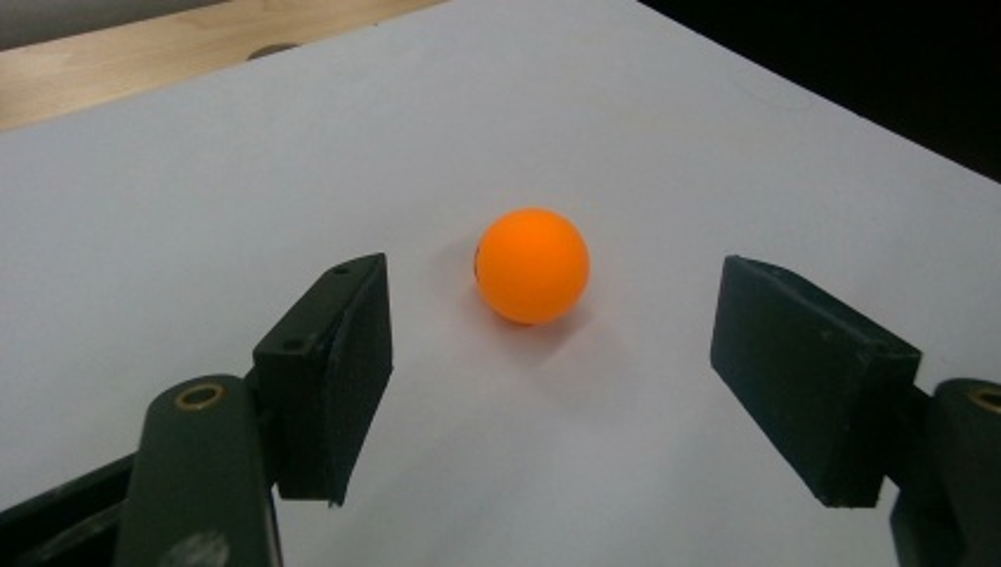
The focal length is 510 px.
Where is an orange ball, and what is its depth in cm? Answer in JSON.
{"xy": [532, 268], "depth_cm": 16.6}
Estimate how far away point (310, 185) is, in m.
0.216
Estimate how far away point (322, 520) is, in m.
0.139
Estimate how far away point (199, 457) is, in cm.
5.6
